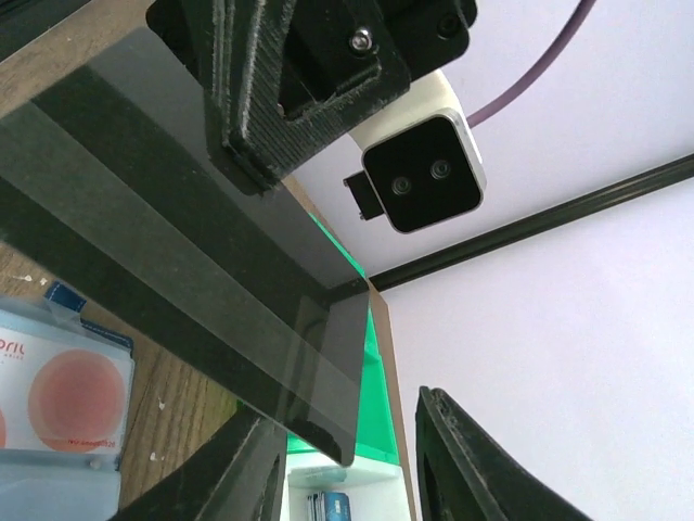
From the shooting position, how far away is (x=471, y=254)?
884 mm

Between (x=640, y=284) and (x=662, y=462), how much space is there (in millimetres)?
274

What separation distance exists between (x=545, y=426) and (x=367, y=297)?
2.067ft

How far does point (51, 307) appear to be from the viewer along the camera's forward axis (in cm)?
23.4

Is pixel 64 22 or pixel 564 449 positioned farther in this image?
pixel 564 449

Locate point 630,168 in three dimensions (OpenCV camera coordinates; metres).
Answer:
(0.530, -0.170, 0.777)

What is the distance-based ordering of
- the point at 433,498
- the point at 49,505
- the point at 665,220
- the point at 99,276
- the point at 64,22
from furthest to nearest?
the point at 665,220
the point at 64,22
the point at 49,505
the point at 433,498
the point at 99,276

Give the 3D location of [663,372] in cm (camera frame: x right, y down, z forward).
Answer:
(44.9, 15.8, 59.0)

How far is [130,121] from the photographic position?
0.234ft

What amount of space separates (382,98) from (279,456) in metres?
0.11

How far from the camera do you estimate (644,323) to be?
0.64 meters

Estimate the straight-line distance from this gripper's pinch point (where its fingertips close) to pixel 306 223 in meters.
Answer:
0.05

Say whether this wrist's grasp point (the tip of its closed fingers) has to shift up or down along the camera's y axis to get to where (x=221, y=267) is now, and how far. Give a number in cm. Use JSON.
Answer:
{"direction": "up", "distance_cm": 3.3}

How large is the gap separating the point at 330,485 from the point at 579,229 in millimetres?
670

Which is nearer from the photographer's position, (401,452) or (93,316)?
(93,316)

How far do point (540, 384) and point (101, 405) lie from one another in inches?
24.78

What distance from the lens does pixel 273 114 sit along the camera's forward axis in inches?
3.85

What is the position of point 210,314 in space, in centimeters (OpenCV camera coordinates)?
(-2.3, 0.9, 7.3)

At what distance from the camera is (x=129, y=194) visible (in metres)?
0.07

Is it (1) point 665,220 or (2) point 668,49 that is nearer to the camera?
(2) point 668,49

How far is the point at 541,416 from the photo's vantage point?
63.7cm

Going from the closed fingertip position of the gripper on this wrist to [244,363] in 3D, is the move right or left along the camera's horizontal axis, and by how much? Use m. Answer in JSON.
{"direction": "left", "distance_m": 0.020}

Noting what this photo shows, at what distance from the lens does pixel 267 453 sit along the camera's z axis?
0.08 m

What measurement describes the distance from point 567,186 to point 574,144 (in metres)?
0.09

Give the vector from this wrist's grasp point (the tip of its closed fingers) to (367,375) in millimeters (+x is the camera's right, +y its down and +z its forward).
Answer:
(24, 96, 387)

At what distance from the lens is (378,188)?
0.19 metres

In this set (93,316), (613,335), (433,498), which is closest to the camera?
(433,498)
